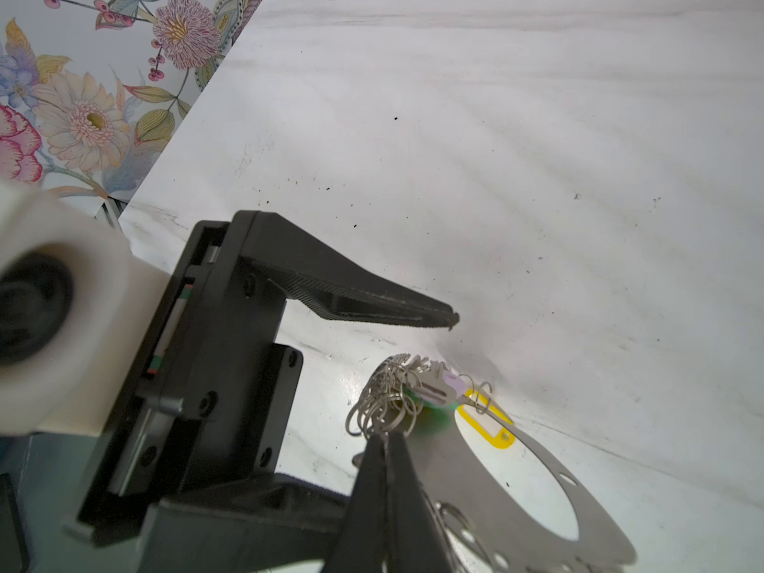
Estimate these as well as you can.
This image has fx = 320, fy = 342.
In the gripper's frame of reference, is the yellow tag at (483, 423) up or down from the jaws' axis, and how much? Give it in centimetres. 12.8 down
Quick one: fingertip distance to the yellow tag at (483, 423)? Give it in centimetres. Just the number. 19.0
